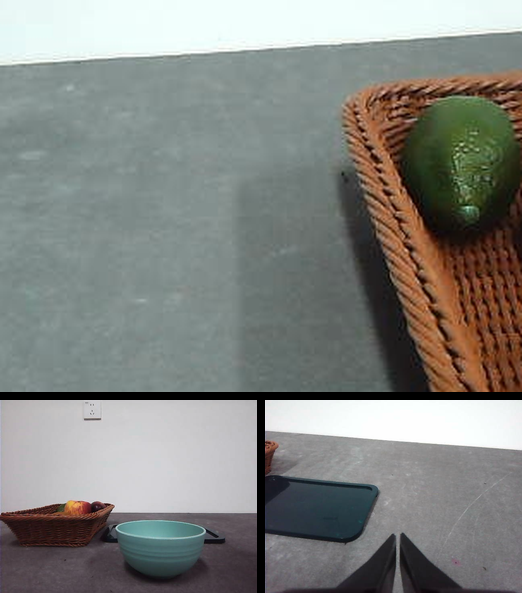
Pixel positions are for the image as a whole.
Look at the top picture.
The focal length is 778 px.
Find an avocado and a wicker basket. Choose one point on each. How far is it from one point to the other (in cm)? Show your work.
Avocado: pixel (462, 162), depth ≈ 35.5 cm
Wicker basket: pixel (476, 372), depth ≈ 22.4 cm
Difference in the image plane ≈ 8.8 cm
Depth difference = 35.5 - 22.4 = 13.1 cm
Distance = √(difference in the image plane² + depth difference²) = √(8.8² + 13.1²) = 15.8 cm
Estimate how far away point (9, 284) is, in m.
0.392
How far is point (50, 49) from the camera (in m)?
0.693
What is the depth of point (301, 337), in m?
0.342
